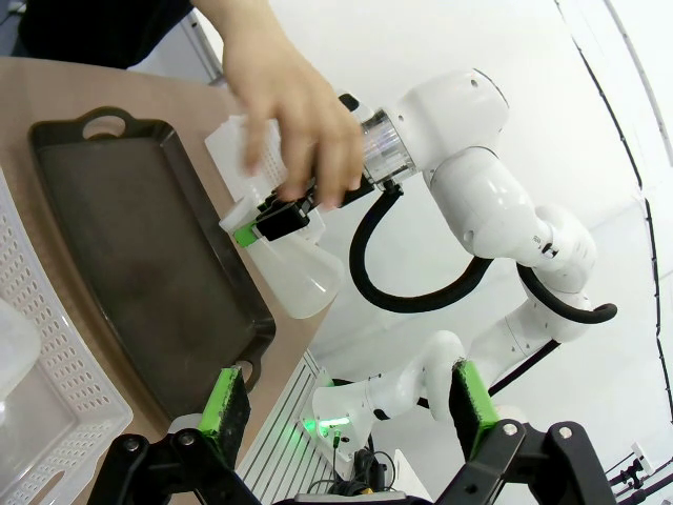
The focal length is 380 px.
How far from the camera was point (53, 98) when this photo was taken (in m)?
0.357

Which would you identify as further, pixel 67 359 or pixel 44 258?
pixel 44 258

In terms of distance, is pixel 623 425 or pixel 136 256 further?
pixel 623 425

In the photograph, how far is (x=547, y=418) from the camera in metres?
1.690

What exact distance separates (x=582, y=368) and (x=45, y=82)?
2137 mm

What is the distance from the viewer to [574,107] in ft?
3.944

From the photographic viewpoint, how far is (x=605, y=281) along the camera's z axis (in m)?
1.403

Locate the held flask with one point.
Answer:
[298, 274]

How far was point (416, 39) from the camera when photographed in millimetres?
1228

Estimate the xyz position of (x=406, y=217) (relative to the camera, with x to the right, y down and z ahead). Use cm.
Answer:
(29.1, -16.5, 153.8)

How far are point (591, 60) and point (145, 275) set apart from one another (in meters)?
1.625

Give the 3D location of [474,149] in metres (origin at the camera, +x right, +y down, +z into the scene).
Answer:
(0.157, -0.121, 0.399)

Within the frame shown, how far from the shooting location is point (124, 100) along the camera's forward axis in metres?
0.493

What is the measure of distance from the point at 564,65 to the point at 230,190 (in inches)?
52.03

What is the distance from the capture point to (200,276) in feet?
1.695

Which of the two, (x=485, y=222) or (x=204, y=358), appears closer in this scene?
(x=485, y=222)

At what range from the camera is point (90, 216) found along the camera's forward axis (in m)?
0.371

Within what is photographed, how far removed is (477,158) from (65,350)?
44.2cm
